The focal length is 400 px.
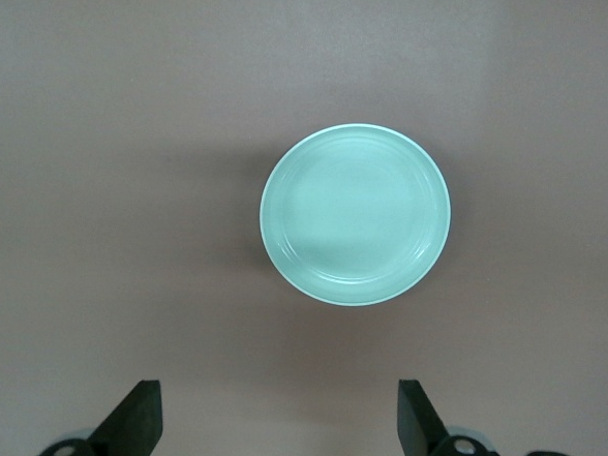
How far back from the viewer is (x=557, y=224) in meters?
0.433

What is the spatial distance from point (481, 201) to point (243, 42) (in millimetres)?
295

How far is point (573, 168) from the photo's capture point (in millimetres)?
415

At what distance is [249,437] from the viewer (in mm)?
542

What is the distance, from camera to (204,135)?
0.423 m

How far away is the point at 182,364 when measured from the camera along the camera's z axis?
1.679 feet

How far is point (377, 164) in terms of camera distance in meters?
0.419

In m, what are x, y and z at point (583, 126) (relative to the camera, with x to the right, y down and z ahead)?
(0.282, -0.102, 0.402)

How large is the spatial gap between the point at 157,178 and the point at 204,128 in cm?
7.7

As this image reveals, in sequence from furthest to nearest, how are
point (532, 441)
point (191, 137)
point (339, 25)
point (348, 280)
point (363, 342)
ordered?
point (532, 441) → point (363, 342) → point (348, 280) → point (191, 137) → point (339, 25)

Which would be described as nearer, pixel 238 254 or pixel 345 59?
pixel 345 59

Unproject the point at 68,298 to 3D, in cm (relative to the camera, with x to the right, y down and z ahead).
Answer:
(-29.0, 8.7, 49.1)

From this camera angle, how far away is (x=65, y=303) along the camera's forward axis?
0.493 m

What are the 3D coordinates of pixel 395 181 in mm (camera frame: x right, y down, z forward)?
(96, -49, 424)

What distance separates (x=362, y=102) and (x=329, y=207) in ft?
0.369

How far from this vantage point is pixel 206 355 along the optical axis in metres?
0.506

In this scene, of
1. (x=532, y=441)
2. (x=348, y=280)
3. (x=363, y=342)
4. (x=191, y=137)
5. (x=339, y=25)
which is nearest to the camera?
(x=339, y=25)

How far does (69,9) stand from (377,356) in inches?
19.74

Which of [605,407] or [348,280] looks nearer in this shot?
[348,280]

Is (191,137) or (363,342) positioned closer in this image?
(191,137)

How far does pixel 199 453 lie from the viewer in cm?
55.3

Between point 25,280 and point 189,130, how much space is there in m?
0.284

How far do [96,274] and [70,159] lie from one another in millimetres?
137
